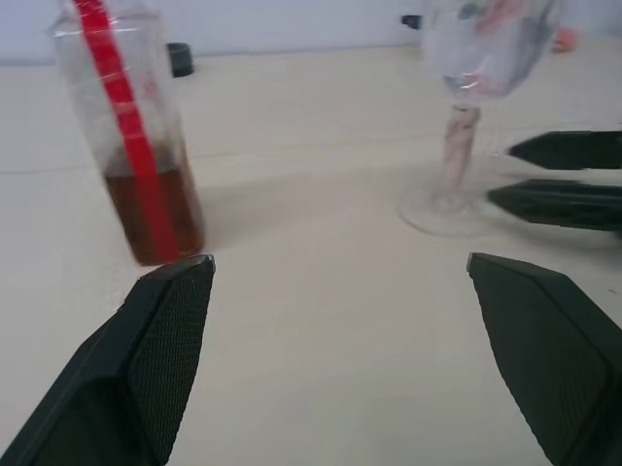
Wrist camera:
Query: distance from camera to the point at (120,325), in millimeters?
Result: 64 millimeters
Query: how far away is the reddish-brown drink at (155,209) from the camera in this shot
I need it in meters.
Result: 0.219 meters
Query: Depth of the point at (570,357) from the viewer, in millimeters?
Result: 65 millimeters
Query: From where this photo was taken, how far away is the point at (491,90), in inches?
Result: 8.7 inches
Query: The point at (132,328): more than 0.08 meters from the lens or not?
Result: no
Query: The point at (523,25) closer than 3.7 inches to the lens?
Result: no
